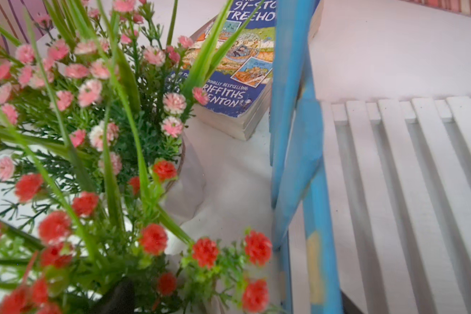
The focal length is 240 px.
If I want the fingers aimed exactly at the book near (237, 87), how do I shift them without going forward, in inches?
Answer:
Right 0.5 inches, up 1.2 inches
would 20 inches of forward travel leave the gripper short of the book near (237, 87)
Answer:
No
